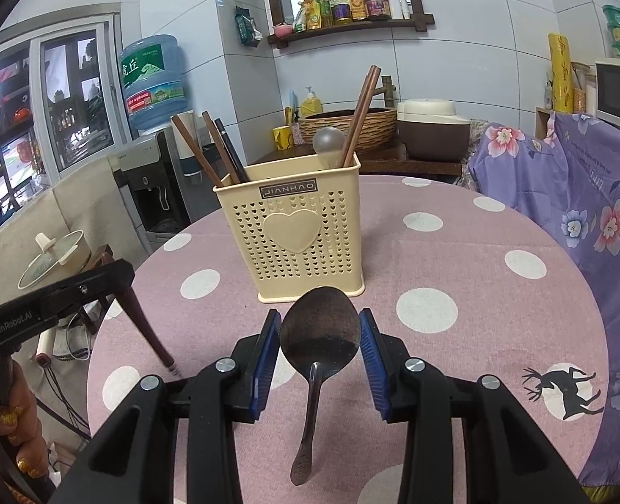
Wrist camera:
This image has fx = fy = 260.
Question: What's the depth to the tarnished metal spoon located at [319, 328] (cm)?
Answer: 10.9

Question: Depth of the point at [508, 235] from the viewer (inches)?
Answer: 13.3

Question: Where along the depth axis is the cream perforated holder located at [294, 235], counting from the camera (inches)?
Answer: 10.2

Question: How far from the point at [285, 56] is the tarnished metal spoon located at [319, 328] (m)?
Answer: 1.365

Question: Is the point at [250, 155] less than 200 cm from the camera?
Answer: yes

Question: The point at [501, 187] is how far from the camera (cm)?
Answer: 58.6

